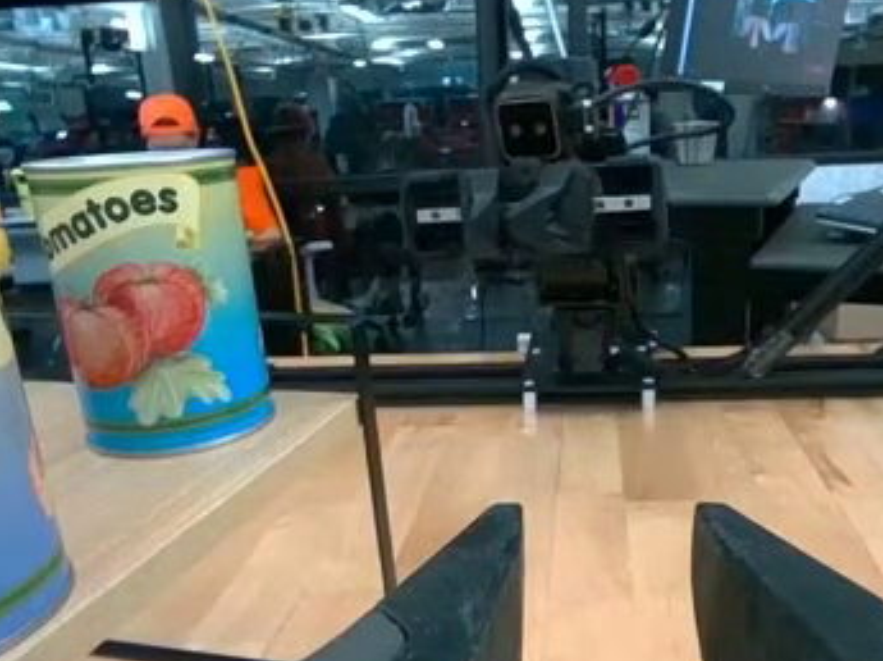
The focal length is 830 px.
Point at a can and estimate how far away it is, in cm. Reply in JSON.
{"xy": [136, 211], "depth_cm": 25.8}
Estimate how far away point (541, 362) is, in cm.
78.6
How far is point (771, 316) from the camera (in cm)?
107.1
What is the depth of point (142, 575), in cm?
21.5
